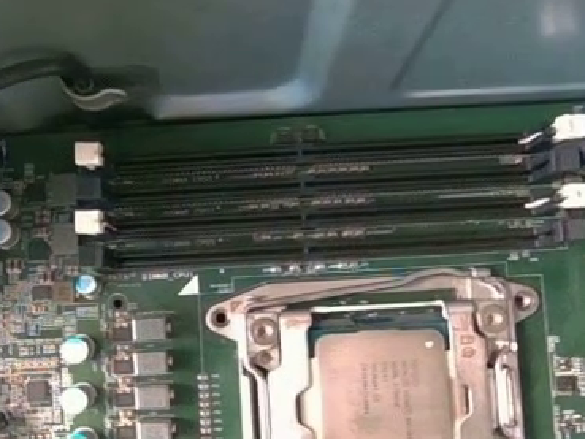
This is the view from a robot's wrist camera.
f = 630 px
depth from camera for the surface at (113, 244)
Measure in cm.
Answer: Roughly 19 centimeters from the viewpoint.
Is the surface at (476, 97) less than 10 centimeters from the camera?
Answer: nope
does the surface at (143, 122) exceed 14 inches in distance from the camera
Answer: nope
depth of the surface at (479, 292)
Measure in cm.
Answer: Close to 20 centimeters.
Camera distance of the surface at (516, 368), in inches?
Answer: Approximately 8 inches.
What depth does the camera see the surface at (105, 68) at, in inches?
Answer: It's 7 inches away.
